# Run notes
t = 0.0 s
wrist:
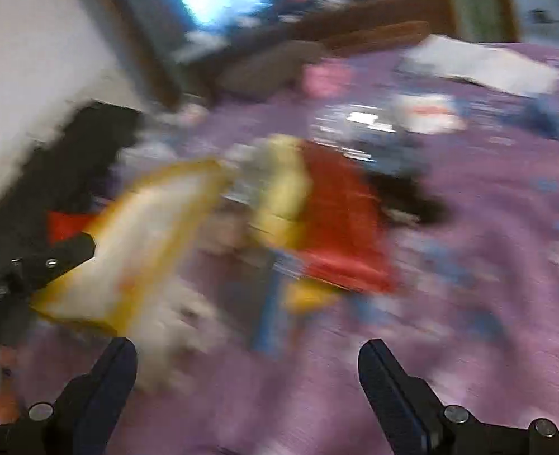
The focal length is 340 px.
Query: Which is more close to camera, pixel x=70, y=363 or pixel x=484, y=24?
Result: Pixel x=70, y=363.
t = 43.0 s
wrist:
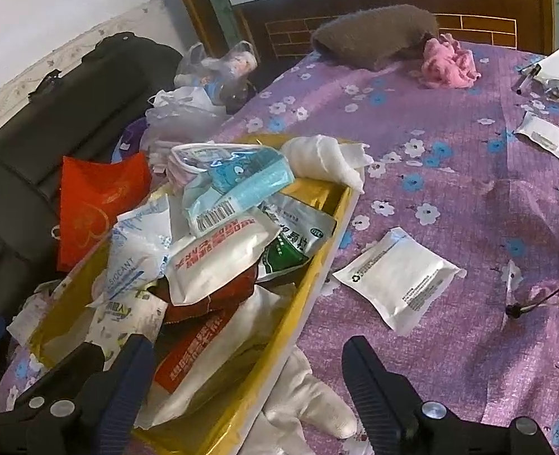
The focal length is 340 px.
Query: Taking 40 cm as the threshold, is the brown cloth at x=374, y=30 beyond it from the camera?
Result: Yes.
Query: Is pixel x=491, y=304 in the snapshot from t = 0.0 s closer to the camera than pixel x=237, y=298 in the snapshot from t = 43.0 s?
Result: No.
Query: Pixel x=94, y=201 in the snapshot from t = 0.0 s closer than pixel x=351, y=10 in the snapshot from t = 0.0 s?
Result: No.
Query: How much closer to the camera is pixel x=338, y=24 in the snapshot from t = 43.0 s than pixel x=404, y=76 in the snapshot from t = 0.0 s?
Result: 13.3 cm.
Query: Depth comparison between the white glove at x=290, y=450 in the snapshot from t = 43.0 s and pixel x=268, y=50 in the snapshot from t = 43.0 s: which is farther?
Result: Pixel x=268, y=50 in the snapshot from t = 43.0 s.
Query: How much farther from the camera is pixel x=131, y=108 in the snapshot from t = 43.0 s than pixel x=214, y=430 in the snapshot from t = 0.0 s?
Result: 94.3 cm.
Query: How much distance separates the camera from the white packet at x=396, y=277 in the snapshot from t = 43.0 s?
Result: 24.0 cm.
